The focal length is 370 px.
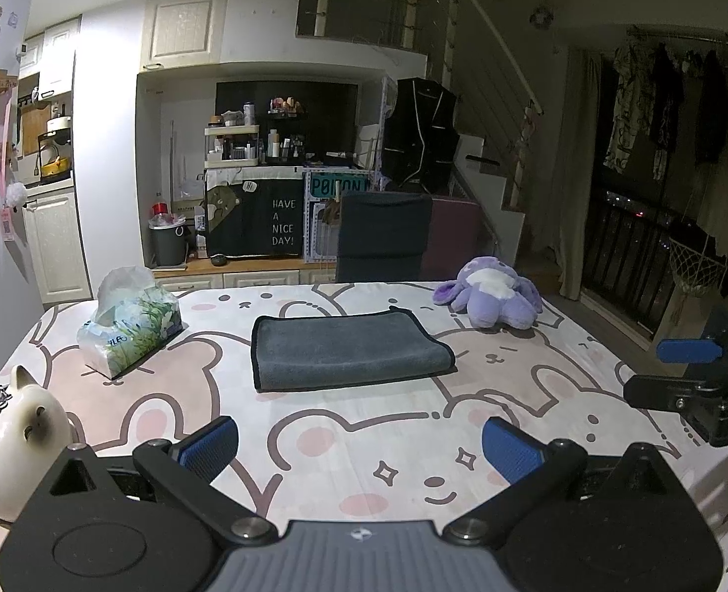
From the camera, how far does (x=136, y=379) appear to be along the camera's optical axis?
47.6cm

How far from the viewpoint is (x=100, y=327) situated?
455 millimetres

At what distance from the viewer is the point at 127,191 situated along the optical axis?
183.9 cm

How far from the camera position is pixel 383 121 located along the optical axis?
2.070m

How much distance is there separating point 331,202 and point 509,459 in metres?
2.240

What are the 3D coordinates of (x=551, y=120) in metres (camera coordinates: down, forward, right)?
(-1.575, 2.682, 1.623)

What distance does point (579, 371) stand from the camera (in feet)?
1.974

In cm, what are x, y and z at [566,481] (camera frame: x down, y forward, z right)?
(4.4, 7.3, 5.0)

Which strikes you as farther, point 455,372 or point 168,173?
point 168,173

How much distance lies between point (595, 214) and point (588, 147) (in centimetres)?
60.9

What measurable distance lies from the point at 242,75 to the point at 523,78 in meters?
1.904

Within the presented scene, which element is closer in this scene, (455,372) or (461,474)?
(461,474)

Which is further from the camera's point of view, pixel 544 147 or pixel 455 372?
pixel 544 147

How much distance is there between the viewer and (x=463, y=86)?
2114mm

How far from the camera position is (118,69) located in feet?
4.883

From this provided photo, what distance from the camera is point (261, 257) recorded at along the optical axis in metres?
2.357

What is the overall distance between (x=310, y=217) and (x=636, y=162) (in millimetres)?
2236

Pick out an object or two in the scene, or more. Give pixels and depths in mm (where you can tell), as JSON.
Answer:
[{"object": "white cat figurine", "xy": [12, 448]}, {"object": "purple plush toy", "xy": [493, 294], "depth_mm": 713}, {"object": "table", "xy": [535, 368], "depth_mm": 600}, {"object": "tissue pack", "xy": [128, 329], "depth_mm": 484}, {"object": "grey towel", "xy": [346, 351], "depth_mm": 581}]
